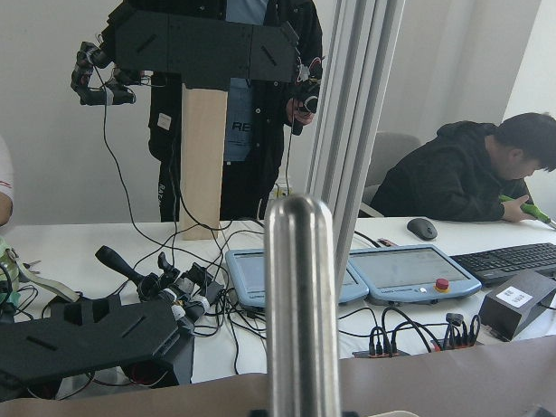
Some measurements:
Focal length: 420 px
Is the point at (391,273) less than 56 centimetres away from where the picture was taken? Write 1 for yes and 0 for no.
0
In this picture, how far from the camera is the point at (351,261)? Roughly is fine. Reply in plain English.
I'd say 106 centimetres.
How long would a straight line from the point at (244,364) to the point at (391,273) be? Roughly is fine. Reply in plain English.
Estimated: 46 centimetres.
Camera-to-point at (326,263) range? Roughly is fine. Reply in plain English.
It's roughly 11 centimetres from the lens.
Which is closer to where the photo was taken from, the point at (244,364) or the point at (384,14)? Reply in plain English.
I'd say the point at (384,14).
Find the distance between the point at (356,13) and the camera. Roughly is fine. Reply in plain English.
Its depth is about 39 centimetres.
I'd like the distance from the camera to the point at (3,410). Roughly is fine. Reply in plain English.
I'd say 48 centimetres.
